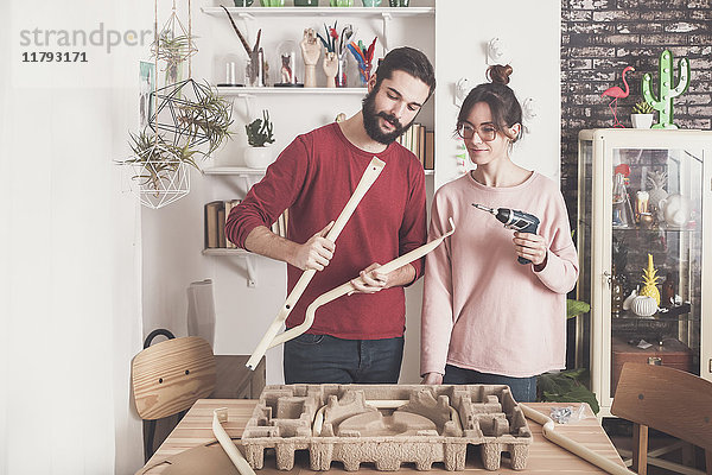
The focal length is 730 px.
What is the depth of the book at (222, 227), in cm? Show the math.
Endpoints: (223, 201), (222, 248)
Physical size ≈ 25.6 cm
Size in the image = √((223 − 222)² + (248 − 201)²) = 47 px
Depth = focal length × physical size ÷ size in the image = 730 × 25.6 ÷ 47 = 397.6 cm
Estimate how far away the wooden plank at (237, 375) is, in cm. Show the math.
Endpoints: (215, 377), (265, 377)
Physical size ≈ 22.4 cm
Size in the image = 265 − 215 = 50 px
Depth = focal length × physical size ÷ size in the image = 730 × 22.4 ÷ 50 = 327.0 cm
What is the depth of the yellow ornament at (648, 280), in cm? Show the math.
Endpoints: (651, 254), (657, 306)
Physical size ≈ 28.1 cm
Size in the image = √((657 − 651)² + (306 − 254)²) = 52 px
Depth = focal length × physical size ÷ size in the image = 730 × 28.1 ÷ 52 = 394.5 cm
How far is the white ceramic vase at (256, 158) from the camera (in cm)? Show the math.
Endpoints: (244, 158), (271, 158)
Physical size ≈ 14.9 cm
Size in the image = 271 − 244 = 27 px
Depth = focal length × physical size ÷ size in the image = 730 × 14.9 ÷ 27 = 402.9 cm
